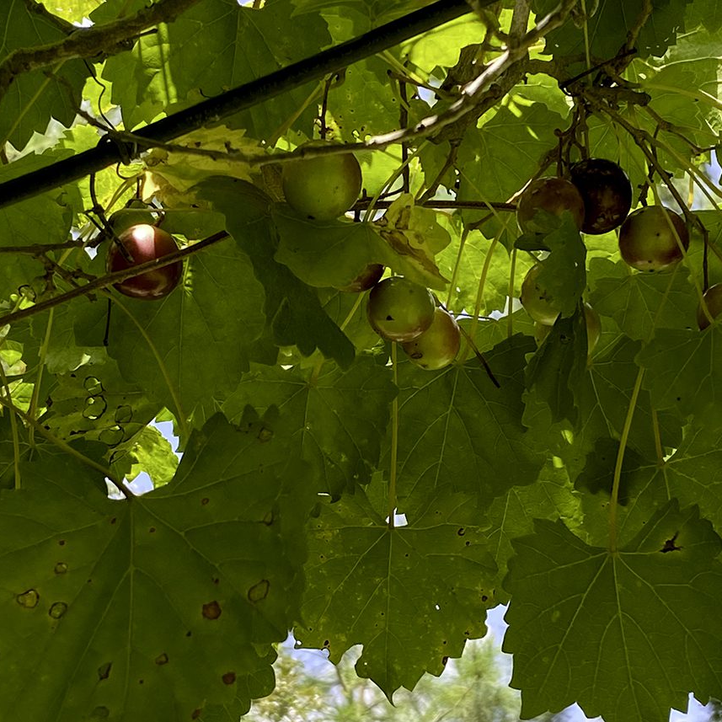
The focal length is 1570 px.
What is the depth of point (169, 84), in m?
0.530
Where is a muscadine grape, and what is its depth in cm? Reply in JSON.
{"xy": [322, 185], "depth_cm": 46.4}
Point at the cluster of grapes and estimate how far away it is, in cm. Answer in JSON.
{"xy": [605, 215], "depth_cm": 50.2}
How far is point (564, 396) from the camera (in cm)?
49.8
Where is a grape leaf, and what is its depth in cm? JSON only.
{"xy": [397, 586], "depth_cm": 55.7}
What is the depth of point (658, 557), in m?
0.506
